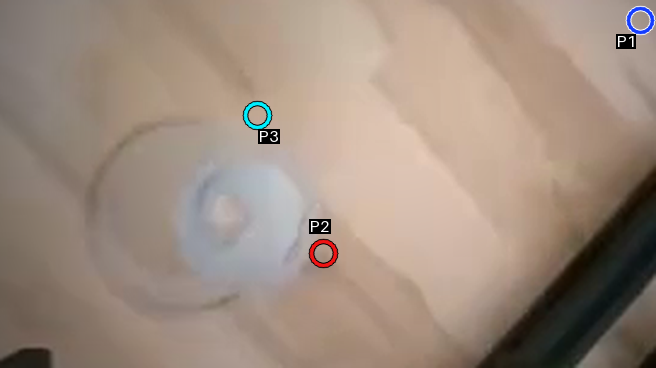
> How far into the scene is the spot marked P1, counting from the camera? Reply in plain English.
The range from the camera to the spot marked P1 is 35 centimeters.
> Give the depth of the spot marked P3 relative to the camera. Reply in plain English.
The spot marked P3 lies at roughly 29 centimeters from the camera.
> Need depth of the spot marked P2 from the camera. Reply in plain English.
The estimated depth of the spot marked P2 from the camera is 29 centimeters.
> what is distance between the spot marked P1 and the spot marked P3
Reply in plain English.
Between the spot marked P1 and the spot marked P3, the distance is 17 centimeters.
